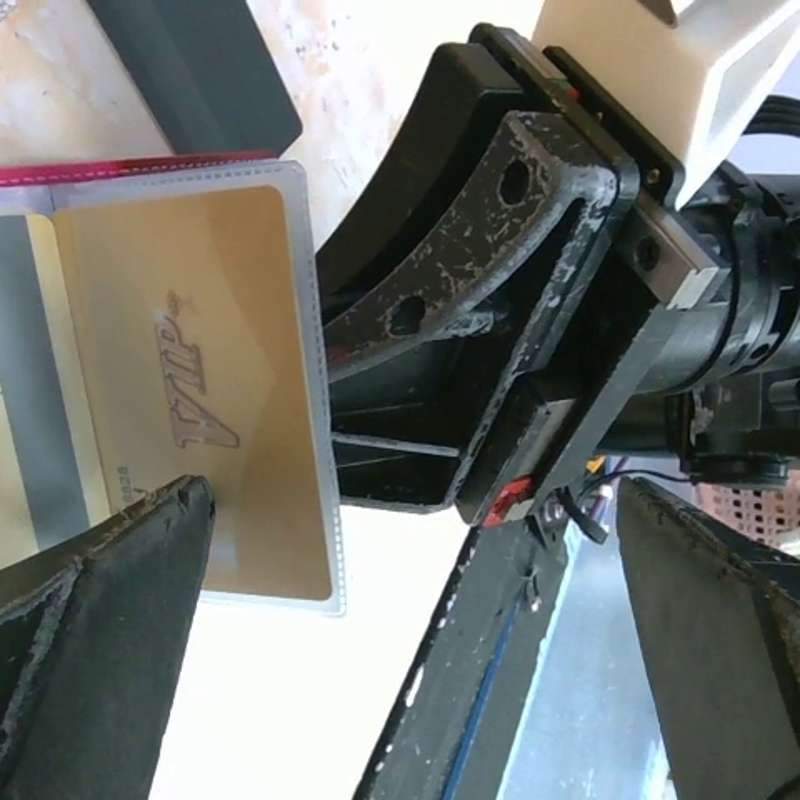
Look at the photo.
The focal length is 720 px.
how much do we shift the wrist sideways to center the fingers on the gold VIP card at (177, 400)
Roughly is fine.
0.05 m left
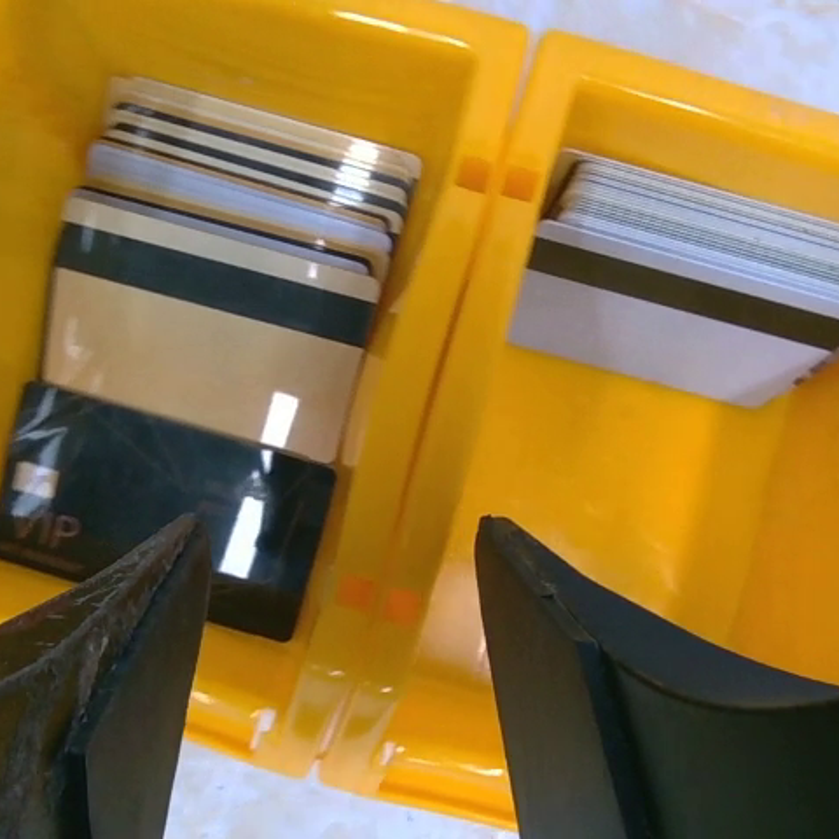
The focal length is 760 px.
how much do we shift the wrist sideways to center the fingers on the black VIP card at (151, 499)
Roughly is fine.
0.06 m left
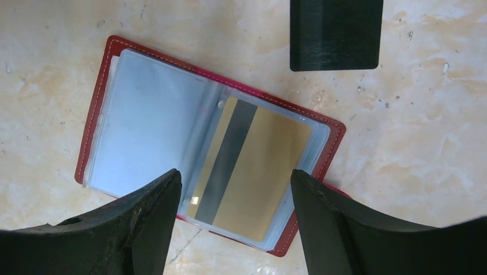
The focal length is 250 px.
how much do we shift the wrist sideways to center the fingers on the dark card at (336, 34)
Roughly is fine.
0.06 m right
